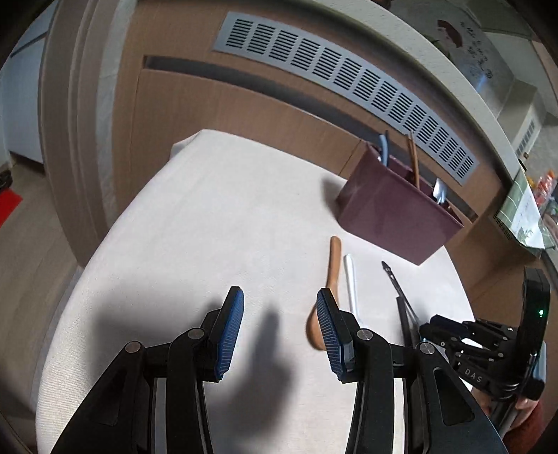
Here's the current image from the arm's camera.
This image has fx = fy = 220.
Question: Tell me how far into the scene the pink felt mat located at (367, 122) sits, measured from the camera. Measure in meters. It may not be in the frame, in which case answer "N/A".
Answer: N/A

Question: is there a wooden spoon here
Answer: yes

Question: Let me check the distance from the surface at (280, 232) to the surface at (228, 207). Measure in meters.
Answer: 0.061 meters

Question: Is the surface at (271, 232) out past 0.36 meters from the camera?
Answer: no

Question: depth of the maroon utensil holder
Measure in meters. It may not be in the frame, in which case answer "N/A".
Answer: 0.255 meters

